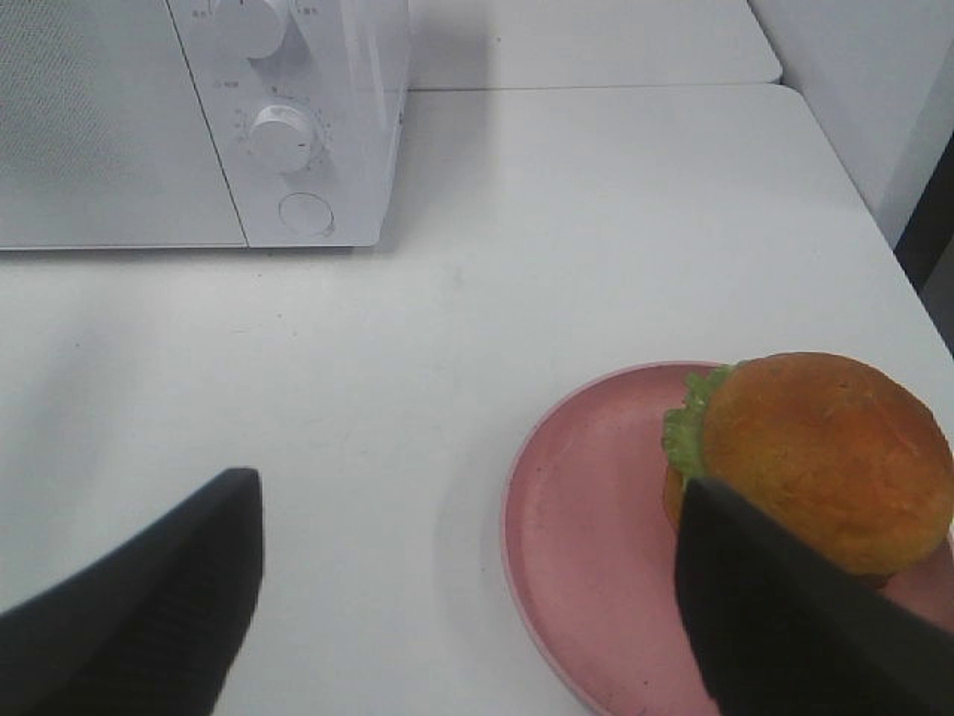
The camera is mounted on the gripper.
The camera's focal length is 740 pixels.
**Someone told to hand over the right one of the burger and the round button at (306,215), as seen in this photo, gives the burger. Was that wrong? Format: JSON**
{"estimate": "no"}

**From the camera's view, which of left or right makes the statement 'the round button at (306,215) lies to the ___ of the burger' true? Format: JSON**
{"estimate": "left"}

**To stretch a string straight from the camera to one object, which needs the longer string, the burger or the round button at (306,215)? Format: JSON**
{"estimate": "the round button"}

**First claim: the burger is nearer the camera than the round button at (306,215). Second claim: the round button at (306,215) is nearer the camera than the burger. Which is false, the first claim or the second claim? Format: JSON**
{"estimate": "the second claim"}

**A scanner reads this picture one horizontal line at a time, beginning with the bottom line. Which of the burger or the round button at (306,215) does it reach first? Format: JSON**
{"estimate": "the burger"}

**With pixel rows counted downward from the top edge, which has the larger row number, the burger or the round button at (306,215)? Format: JSON**
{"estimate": "the burger"}

